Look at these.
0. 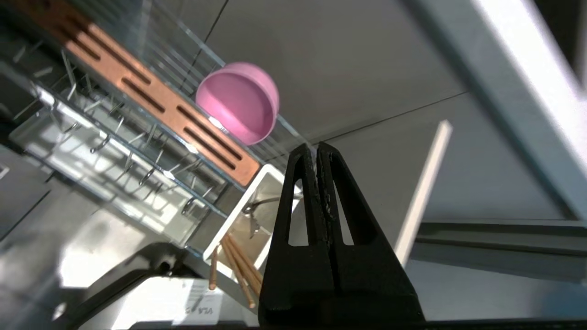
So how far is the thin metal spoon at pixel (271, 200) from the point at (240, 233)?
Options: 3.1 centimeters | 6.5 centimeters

6.5 centimeters

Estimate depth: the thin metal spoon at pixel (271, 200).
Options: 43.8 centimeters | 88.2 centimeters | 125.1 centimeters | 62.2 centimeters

43.8 centimeters

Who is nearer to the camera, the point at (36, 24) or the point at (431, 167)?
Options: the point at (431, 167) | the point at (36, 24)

the point at (431, 167)

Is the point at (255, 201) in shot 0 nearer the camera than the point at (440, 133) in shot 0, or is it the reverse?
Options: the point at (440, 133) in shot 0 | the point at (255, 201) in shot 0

the point at (440, 133) in shot 0

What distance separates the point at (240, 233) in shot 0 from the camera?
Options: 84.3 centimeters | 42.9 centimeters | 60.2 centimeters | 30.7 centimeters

42.9 centimeters

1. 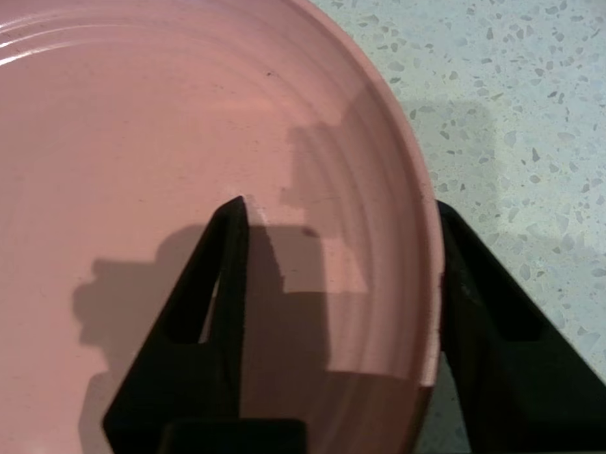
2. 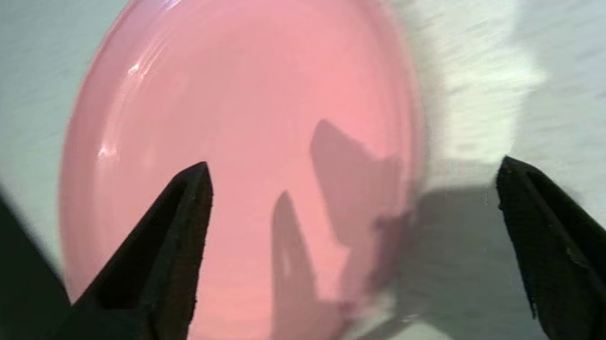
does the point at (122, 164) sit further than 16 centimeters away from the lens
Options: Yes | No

Yes

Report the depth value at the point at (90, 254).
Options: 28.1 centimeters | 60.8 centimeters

28.1 centimeters

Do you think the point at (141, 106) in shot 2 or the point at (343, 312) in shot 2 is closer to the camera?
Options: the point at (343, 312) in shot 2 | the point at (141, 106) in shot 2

the point at (343, 312) in shot 2

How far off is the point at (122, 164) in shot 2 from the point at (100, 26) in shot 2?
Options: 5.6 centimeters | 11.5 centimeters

11.5 centimeters

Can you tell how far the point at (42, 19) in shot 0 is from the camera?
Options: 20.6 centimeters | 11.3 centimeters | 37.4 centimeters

37.4 centimeters

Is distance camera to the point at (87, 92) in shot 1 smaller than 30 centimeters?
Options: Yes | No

Yes

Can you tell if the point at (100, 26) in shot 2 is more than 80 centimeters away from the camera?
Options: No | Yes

No

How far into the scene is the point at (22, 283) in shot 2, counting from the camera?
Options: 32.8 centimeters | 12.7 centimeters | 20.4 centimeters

32.8 centimeters

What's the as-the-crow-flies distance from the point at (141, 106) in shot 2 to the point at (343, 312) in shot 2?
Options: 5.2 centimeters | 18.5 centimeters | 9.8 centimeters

18.5 centimeters

